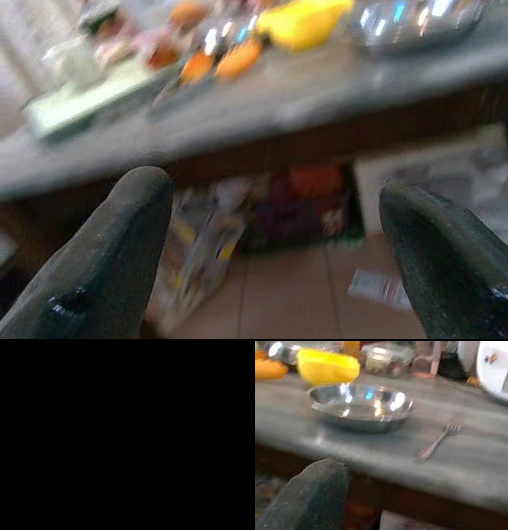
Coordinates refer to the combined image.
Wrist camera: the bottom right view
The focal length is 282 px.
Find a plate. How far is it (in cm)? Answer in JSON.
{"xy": [360, 407], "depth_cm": 44.7}
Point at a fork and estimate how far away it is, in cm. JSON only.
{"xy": [437, 441], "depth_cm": 39.2}
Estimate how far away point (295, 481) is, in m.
0.080
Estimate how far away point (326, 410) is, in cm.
36.9
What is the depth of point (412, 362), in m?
0.792
